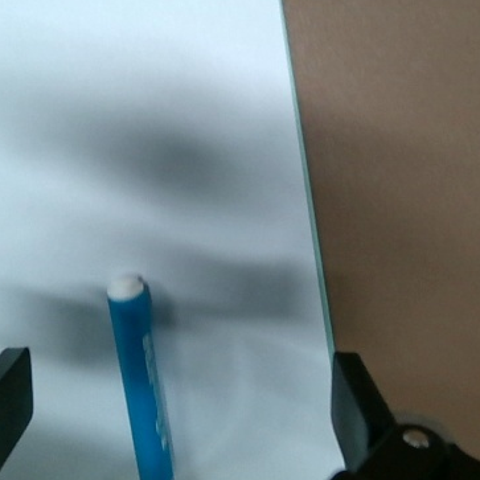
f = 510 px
Which side of the fingers is the marker @ (142,389) on, and how far over?
1: right by 2 centimeters
2: left by 2 centimeters
2: left by 2 centimeters

Given the gripper's current pointing direction, how far ahead of the fingertips is the marker @ (142,389)?
1: 2 centimeters
2: 5 centimeters
3: 1 centimeter
4: 11 centimeters
2: 5 centimeters

